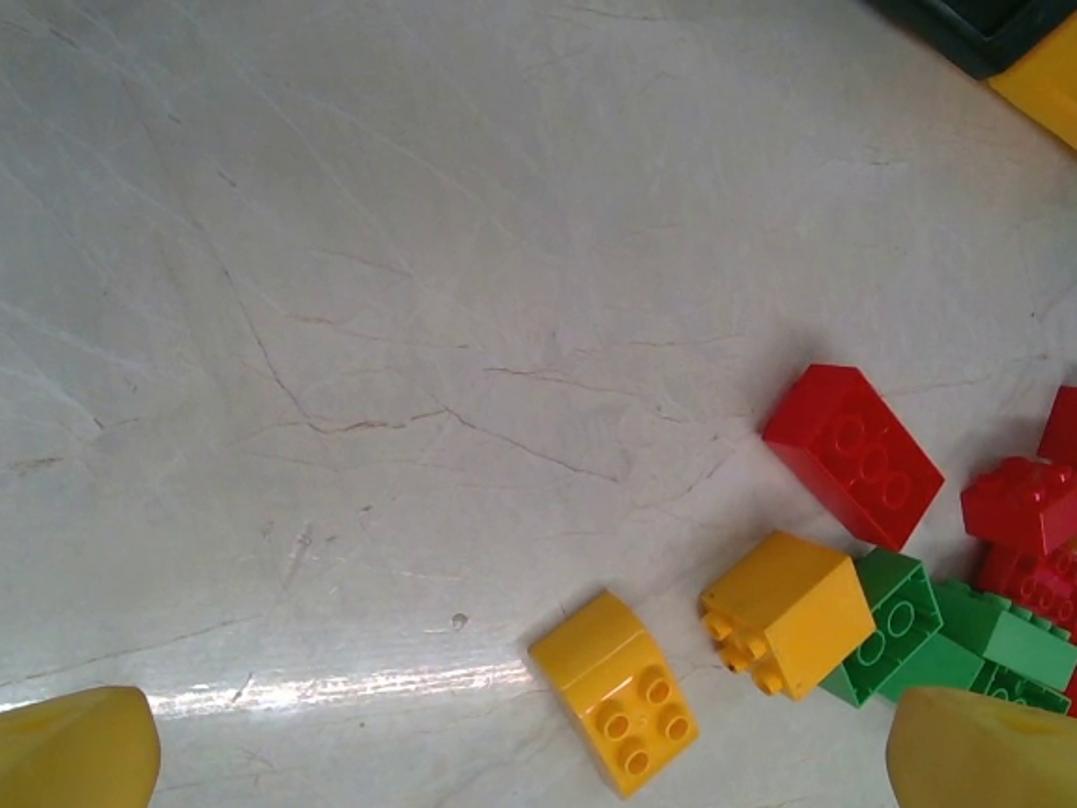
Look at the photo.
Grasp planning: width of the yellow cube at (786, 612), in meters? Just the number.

0.052

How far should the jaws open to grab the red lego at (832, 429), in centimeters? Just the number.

3.6

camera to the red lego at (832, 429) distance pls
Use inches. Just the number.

9.0

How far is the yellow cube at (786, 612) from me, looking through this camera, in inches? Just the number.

8.7

